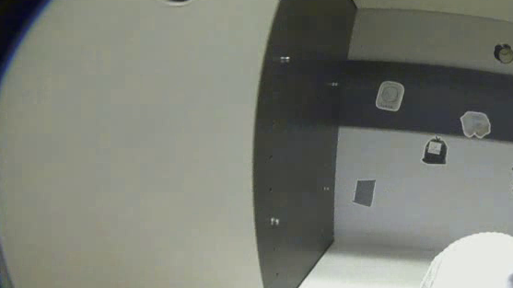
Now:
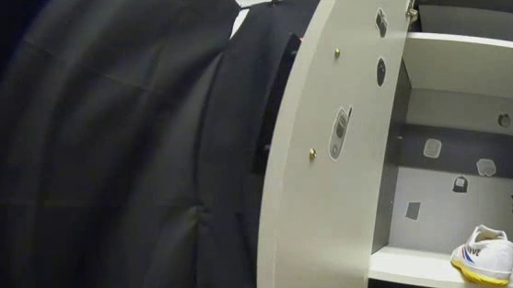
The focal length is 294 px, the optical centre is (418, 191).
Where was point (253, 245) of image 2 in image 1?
hidden
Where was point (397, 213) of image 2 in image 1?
[341, 197]
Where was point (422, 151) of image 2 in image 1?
[373, 101]
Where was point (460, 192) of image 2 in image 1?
[434, 163]
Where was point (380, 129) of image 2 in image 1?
[224, 92]
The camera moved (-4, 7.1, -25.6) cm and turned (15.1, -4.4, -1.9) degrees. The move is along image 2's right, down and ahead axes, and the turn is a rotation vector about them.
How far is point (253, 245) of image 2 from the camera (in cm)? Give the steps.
Match in image 1: hidden, so can't triangulate
Depth by eye ~ 89.1 cm
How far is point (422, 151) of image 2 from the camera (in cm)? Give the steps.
Match in image 1: (373, 101)
Lens distortion: too large to triangulate
Depth by eye ~ 70.3 cm
